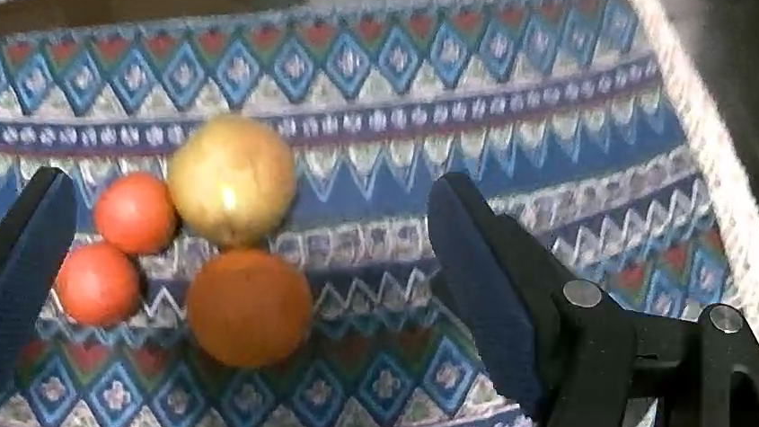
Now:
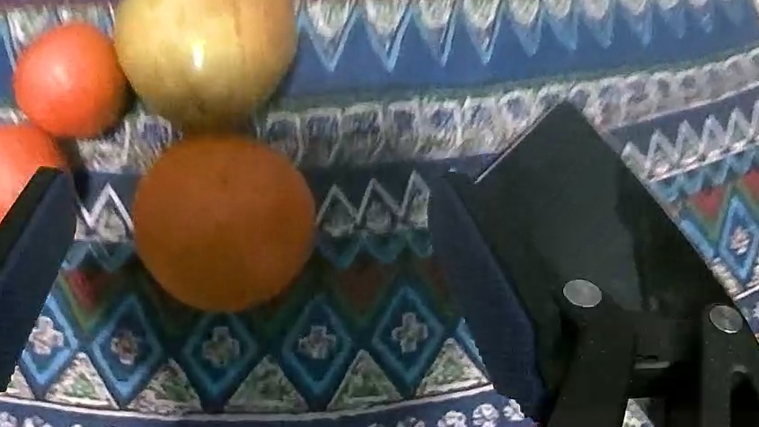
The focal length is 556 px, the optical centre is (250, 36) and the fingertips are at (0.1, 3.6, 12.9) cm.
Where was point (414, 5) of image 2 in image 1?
[385, 150]
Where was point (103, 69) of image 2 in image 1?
[161, 206]
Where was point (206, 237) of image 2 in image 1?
[237, 315]
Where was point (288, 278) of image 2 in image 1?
[295, 347]
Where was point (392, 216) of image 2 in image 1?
[371, 303]
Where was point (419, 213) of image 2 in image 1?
[391, 301]
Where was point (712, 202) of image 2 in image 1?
[635, 277]
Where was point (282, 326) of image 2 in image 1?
[292, 383]
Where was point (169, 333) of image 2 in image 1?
[210, 390]
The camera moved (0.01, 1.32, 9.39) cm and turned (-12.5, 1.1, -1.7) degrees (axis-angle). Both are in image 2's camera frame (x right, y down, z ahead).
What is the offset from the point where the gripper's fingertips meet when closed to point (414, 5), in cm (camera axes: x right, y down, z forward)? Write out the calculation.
In image 1: (385, 150)
Lens distortion: small
Corrected for the turn = (385, 150) rotated by (12.5, -1.1, 1.7) degrees = (369, 31)
Shift in x = 369 - 414 = -45 px
Pixels from centre = 369 - 250 = 119 px
Depth = (focal length · move right - pixels from centre · move ahead) / shift = (556 · 0.01 - 119 · 9.39) / (-45) = (5.56 - 1117.41) / (-45) = -1111.85 / (-45) = 24.7 cm
Right of the camera ≈ 7.5 cm
Down from the camera ≈ -1.4 cm
From the fingertips = (right, down, depth) - fingertips = (7.5, -1.4, 24.7) - (0.1, 3.6, 12.9) = (7.4, -5.0, 11.8) cm
If I closed now, would that point be between the fingertips? no
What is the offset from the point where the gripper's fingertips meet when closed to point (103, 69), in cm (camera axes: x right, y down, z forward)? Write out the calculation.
In image 1: (161, 206)
Lens distortion: small
Corrected for the turn = (161, 206) rotated by (12.5, -1.1, 1.7) degrees = (151, 77)
Shift in x = 151 - 103 = 48 px
Pixels from centre = 151 - 250 = -99 px
Depth = (focal length · move right - pixels from centre · move ahead) / shift = (556 · 0.01 - (-99) · 9.39) / 48 = (5.56 - (-929.61)) / 48 = 935.17 / 48 = 19.5 cm
Right of the camera ≈ -5.3 cm
Down from the camera ≈ 1.2 cm
From the fingertips = (right, down, depth) - fingertips = (-5.3, 1.2, 19.5) - (0.1, 3.6, 12.9) = (-5.4, -2.4, 6.6) cm
If I closed now, would that point be between the fingertips? no
